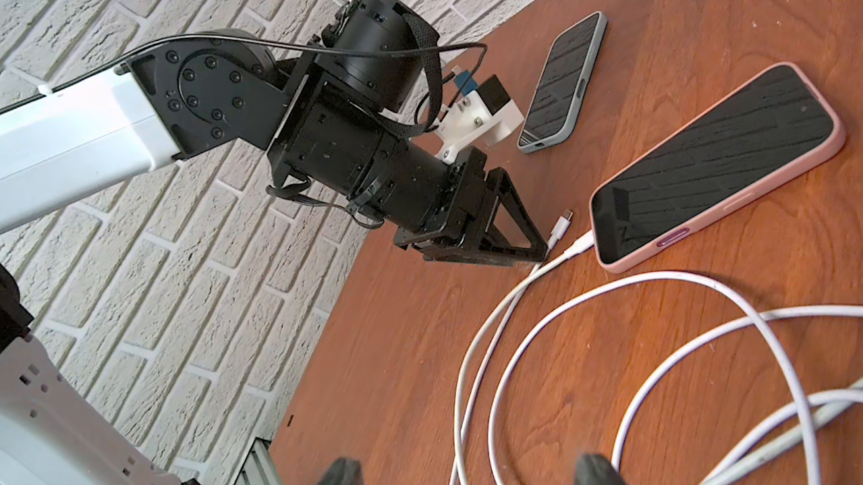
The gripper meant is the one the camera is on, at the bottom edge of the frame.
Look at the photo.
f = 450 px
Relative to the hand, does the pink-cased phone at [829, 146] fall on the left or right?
right

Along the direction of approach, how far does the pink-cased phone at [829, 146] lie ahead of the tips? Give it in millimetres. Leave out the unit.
166

